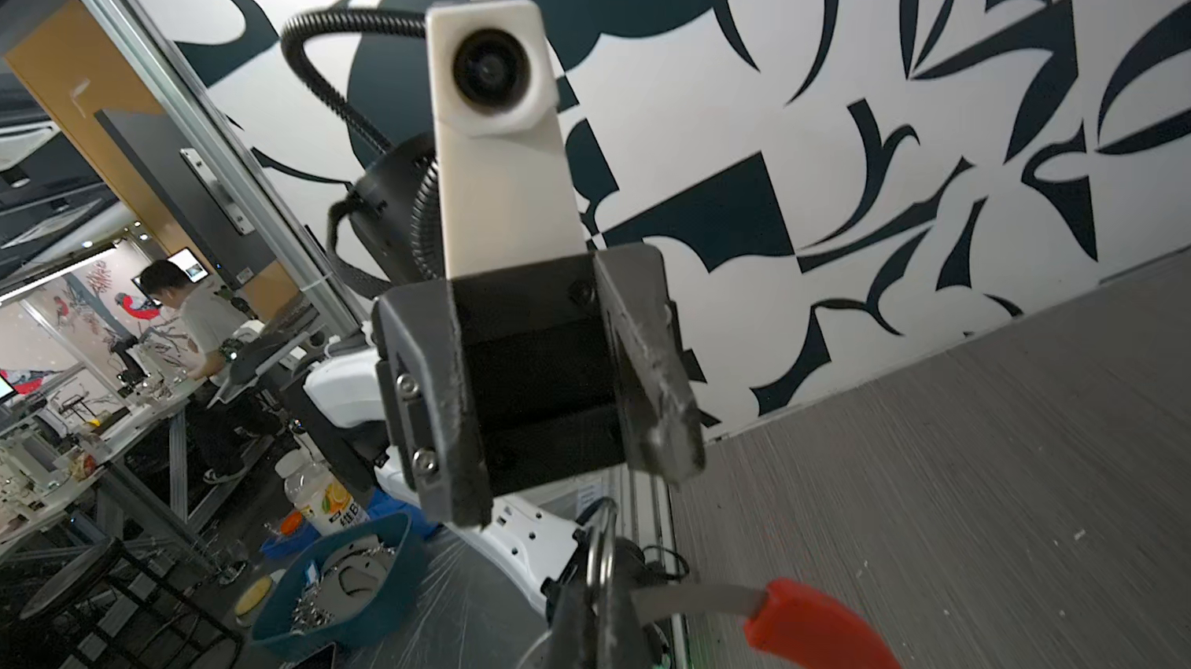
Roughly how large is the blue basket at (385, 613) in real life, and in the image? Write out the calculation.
Real size ≈ 25.8 cm
Edge pixels: (255, 622), (427, 563)
Size in the image = sqrt((427 - 255)^2 + (622 - 563)^2) = 182 px
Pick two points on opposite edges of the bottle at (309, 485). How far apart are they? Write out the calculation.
Real size ≈ 14.4 cm
Edge pixels: (283, 456), (347, 527)
Size in the image = sqrt((347 - 283)^2 + (527 - 456)^2) = 96 px
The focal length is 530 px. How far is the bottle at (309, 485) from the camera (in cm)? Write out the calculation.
Distance from the camera = focal length * real size / size in the image = 530 * 14.4 / 96 = 79.5 cm
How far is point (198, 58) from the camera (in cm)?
58.2
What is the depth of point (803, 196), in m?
0.63
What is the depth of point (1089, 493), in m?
0.44
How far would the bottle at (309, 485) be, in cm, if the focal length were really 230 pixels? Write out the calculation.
Distance from the camera = focal length * real size / size in the image = 230 * 14.4 / 96 = 34.5 cm
